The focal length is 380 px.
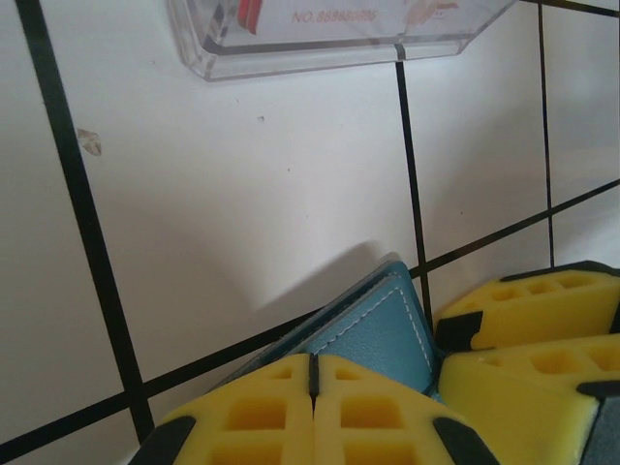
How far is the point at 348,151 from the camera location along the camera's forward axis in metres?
0.117

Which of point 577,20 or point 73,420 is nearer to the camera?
point 73,420

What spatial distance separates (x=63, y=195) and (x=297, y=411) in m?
0.062

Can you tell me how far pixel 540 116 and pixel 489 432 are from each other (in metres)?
0.149

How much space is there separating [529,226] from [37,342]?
0.195 meters

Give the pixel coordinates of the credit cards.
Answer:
(250, 14)

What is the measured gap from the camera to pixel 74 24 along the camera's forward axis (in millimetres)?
75

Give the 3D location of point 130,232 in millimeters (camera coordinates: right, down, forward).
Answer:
(-39, 0, 84)

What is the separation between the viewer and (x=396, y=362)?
0.380 ft

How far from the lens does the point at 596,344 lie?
0.102m

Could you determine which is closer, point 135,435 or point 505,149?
point 135,435

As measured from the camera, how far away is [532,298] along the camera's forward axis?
13.2cm

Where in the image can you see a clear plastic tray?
(320, 53)

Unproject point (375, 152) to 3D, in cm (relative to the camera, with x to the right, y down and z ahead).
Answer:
(2.2, -2.6, 12.3)

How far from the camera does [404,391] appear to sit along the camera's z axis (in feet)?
0.236

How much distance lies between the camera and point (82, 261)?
79 mm

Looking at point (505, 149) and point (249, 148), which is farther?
point (505, 149)

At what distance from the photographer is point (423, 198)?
138 mm

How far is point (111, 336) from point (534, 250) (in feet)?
0.613
